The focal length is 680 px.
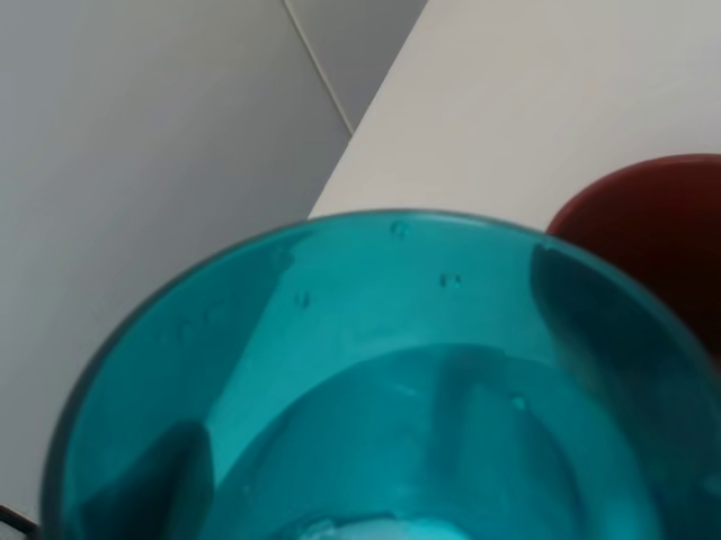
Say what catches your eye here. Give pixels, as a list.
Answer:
- teal cup (394, 384)

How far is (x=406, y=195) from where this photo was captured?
0.390m

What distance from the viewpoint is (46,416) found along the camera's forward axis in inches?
15.33

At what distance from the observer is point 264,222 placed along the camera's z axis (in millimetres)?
515

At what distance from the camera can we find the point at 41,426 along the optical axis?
38.7 cm
